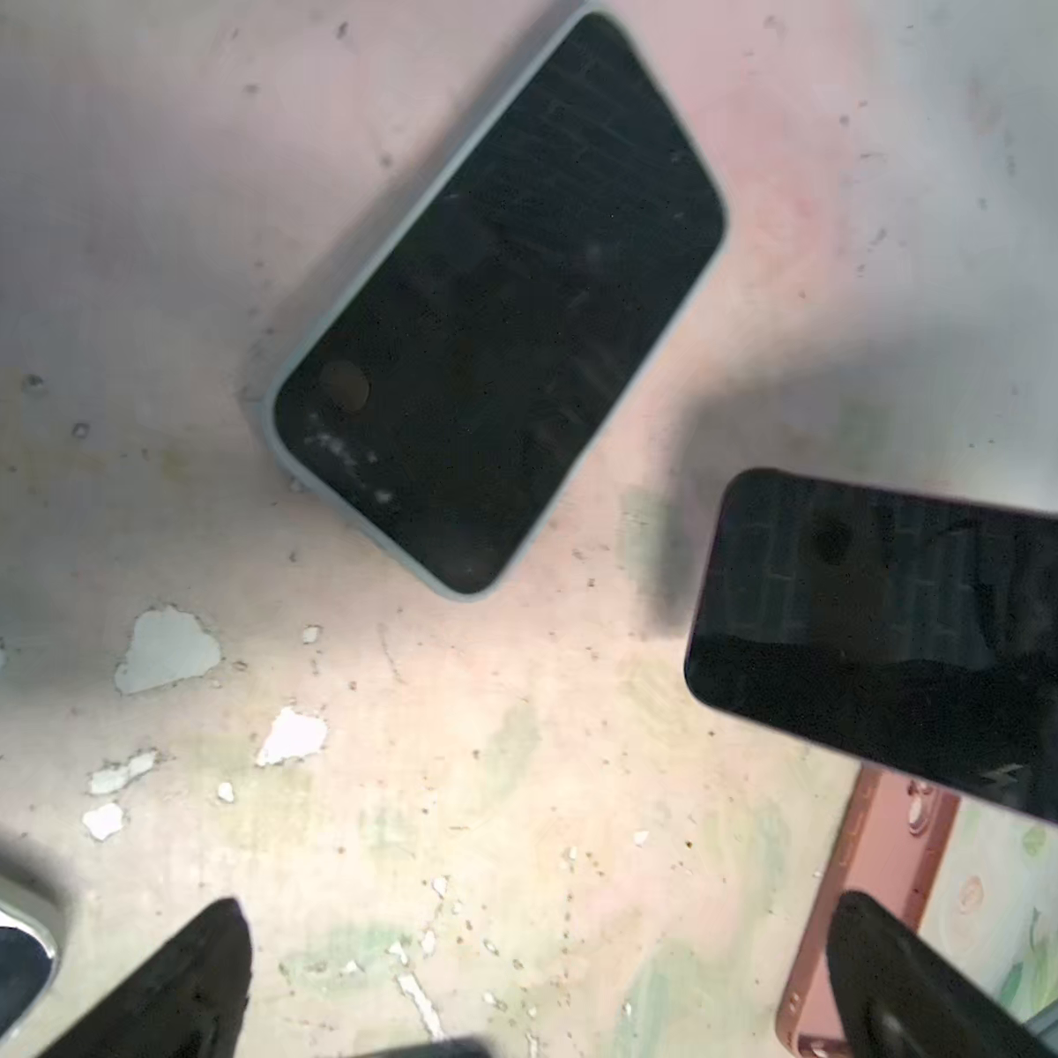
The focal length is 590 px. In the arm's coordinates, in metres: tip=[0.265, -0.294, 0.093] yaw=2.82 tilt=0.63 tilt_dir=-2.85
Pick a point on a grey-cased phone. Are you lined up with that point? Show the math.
Grey-cased phone: at (498, 302)
Going straight down, the gripper lands at: (376, 746)
Offset right in the image ≈ 0.031 m
Offset up in the image ≈ 0.109 m
Image right, in the arm's axes = (cos(yaw), sin(yaw)) = (cos(2.82), sin(2.82)) = (-0.949, 0.316)
Image up, in the arm's axes = (-sin(yaw), cos(yaw)) = (-0.316, -0.949)
Move = offset right × image right + offset up × image up = 0.031 × (-0.949, 0.316) + 0.109 × (-0.316, -0.949) = (-0.064, -0.094) m
Target = tip + move = (0.265, -0.294) + (-0.064, -0.094) = (0.201, -0.388) m
Length of the move = √((-0.064)² + (-0.094)²) = 0.114 m
Lined up (within 0.02 m)? 0.114 ≥ 0.02, so no
